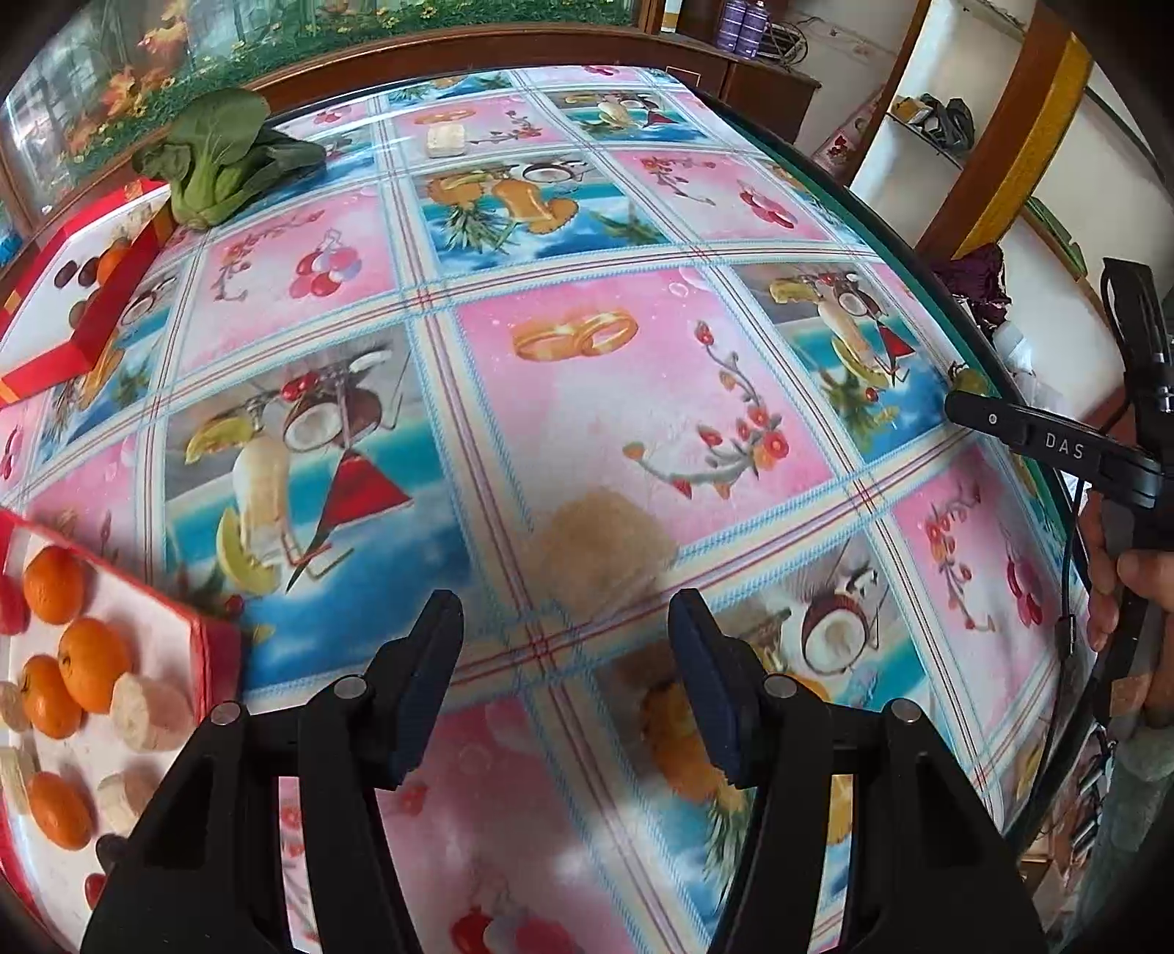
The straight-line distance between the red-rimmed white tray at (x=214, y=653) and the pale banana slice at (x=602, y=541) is 12 centimetres.
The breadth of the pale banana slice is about 4 centimetres.
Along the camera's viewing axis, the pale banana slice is 14 centimetres out.
